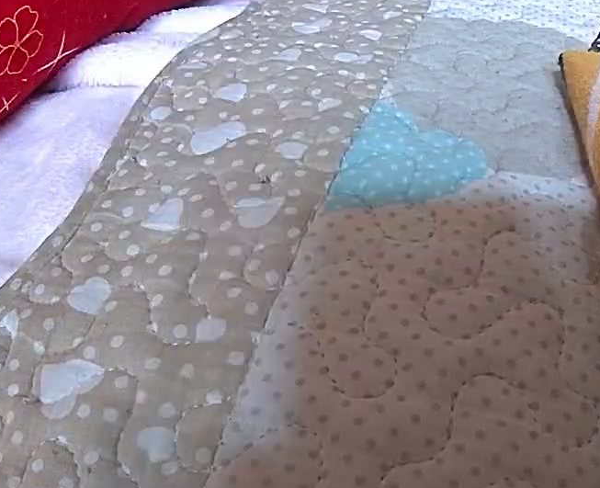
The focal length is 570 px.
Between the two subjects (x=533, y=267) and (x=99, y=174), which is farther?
(x=99, y=174)

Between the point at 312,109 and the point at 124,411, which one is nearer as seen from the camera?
the point at 124,411

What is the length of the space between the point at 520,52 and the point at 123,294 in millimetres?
185

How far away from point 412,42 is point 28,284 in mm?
174

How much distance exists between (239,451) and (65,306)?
67mm

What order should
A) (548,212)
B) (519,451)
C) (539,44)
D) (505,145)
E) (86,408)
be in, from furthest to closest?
(539,44) → (505,145) → (548,212) → (86,408) → (519,451)

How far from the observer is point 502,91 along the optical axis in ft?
0.65

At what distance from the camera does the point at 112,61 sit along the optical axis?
26.0 cm

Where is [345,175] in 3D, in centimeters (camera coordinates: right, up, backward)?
(1.3, 2.0, -16.4)

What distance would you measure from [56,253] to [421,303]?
0.350ft

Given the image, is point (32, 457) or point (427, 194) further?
point (427, 194)

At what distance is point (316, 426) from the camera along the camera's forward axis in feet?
0.36

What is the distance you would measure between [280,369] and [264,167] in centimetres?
7.2

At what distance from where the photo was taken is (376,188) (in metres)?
0.16

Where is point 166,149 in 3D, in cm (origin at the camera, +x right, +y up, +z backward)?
(-4.5, 3.3, -18.6)

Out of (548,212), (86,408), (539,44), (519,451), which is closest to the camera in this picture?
(519,451)

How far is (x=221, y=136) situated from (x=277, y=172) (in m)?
0.03

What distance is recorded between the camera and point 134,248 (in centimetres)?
15.5

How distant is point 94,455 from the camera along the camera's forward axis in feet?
0.37

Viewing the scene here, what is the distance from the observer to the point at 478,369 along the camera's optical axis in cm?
11.5

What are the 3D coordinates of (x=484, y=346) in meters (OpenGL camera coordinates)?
(0.041, -0.022, -0.119)

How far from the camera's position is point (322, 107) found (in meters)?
0.19

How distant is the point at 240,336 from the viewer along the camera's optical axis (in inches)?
5.04
